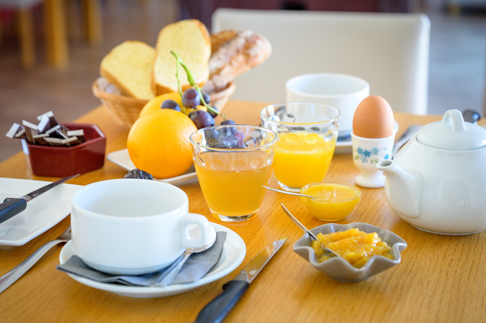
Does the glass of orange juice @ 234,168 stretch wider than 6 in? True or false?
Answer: False.
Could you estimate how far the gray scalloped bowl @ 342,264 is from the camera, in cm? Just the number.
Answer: 60.1
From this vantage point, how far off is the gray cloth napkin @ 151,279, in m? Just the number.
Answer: 0.594
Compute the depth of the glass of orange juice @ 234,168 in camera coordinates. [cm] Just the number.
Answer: 72.8
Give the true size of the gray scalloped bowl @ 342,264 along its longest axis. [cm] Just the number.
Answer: 9.9
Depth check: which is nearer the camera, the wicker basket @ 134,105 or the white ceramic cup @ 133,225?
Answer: white ceramic cup
